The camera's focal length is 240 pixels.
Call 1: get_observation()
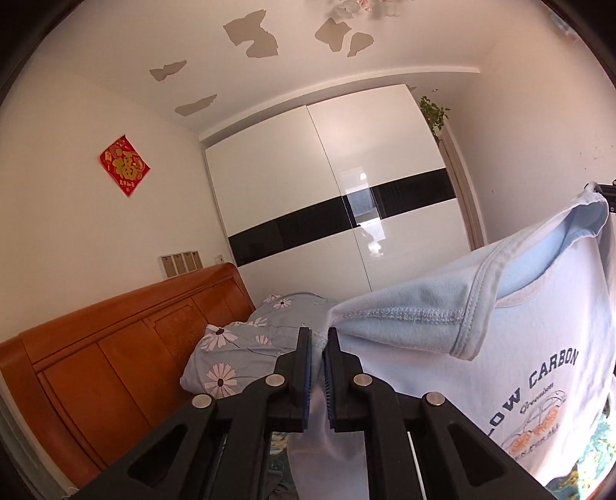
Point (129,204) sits 97.2cm from the camera.
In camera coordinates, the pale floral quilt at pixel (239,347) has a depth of 94.0cm.
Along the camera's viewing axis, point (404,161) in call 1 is 179.2cm out.
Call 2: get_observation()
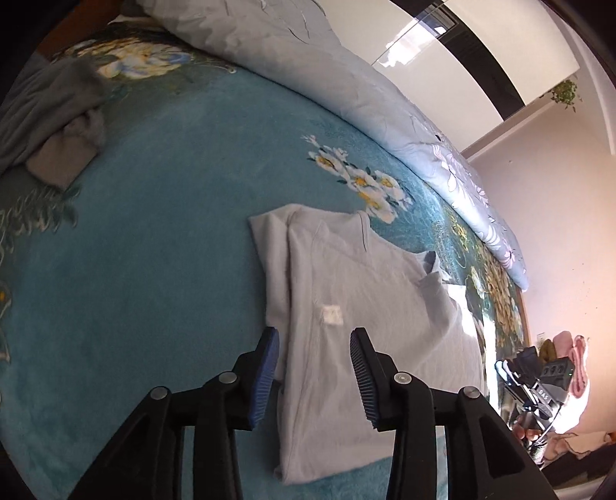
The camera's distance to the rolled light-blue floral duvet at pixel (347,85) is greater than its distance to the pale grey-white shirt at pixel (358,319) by 17.5cm.
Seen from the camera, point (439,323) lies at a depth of 26.0cm.
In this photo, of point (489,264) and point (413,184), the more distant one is point (489,264).
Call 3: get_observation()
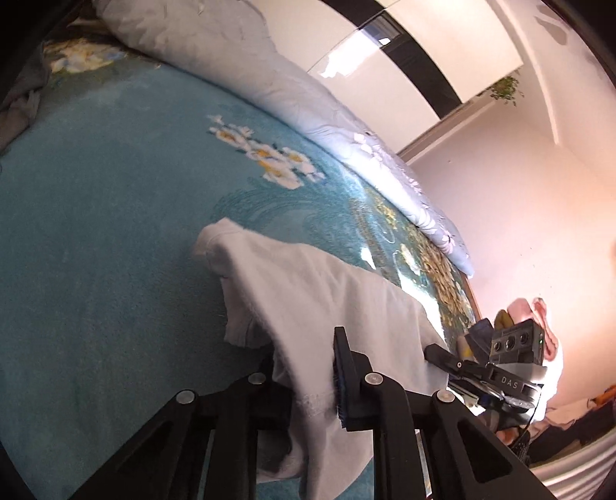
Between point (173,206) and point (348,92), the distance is 176.8cm.
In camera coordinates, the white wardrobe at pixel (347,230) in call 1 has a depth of 193.1cm.
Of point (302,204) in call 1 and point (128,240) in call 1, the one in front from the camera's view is point (128,240) in call 1.
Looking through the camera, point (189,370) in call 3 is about 12.6cm away.
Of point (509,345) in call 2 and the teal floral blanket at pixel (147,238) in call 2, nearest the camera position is the teal floral blanket at pixel (147,238) in call 2.
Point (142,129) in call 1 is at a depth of 109.4cm.
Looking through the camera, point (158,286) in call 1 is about 97.0cm away.
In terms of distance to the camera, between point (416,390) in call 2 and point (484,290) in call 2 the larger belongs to point (484,290) in call 2.
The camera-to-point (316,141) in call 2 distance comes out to 33.0cm.
